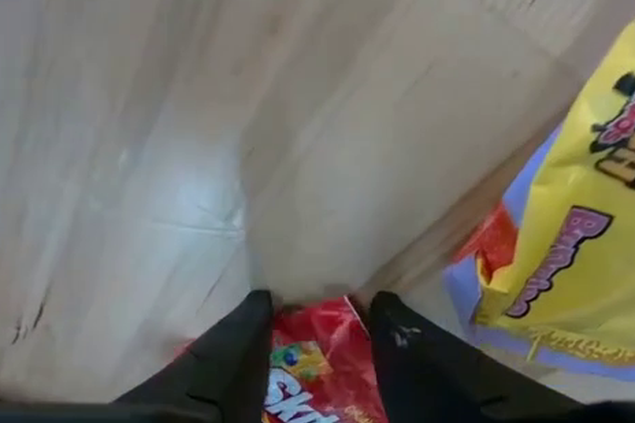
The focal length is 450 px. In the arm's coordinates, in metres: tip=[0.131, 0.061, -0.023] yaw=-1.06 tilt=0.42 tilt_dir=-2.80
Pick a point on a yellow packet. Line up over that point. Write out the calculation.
Yellow packet: pixel (612, 195)
Spot straight below the gripper: (327, 317)
Error right in the picture ~ 0.035 m
Error up in the picture ~ 0.053 m
Picture right, in the arm's axes = (cos(yaw), sin(yaw)) = (cos(-1.06), sin(-1.06)) = (0.489, -0.872)
Picture up, in the arm's axes = (-sin(yaw), cos(yaw)) = (0.872, 0.489)
Move = error right * picture right + error up * picture up = 0.035 * (0.489, -0.872) + 0.053 * (0.872, 0.489) = (0.063, -0.005) m
Goal = tip + move = (0.131, 0.061) + (0.063, -0.005) = (0.194, 0.056) m
Distance to move = sqrt(0.063**2 + (-0.005)**2) = 0.063 m
Lined up to begin with (within 0.02 m)? 0.063 >= 0.02, so no
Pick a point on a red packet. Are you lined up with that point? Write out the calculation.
Red packet: pixel (308, 357)
Spot straight below the gripper: (327, 317)
Error right in the picture ~ -0.004 m
Error up in the picture ~ -0.003 m
Picture right, in the arm's axes = (cos(yaw), sin(yaw)) = (cos(-1.06), sin(-1.06)) = (0.489, -0.872)
Picture up, in the arm's axes = (-sin(yaw), cos(yaw)) = (0.872, 0.489)
Move = error right * picture right + error up * picture up = -0.004 * (0.489, -0.872) + (-0.003) * (0.872, 0.489) = (-0.005, 0.002) m
Goal = tip + move = (0.131, 0.061) + (-0.005, 0.002) = (0.126, 0.063) m
Distance to move = sqrt((-0.005)**2 + 0.002**2) = 0.005 m
Lined up (within 0.02 m)? 0.005 < 0.02, so yes
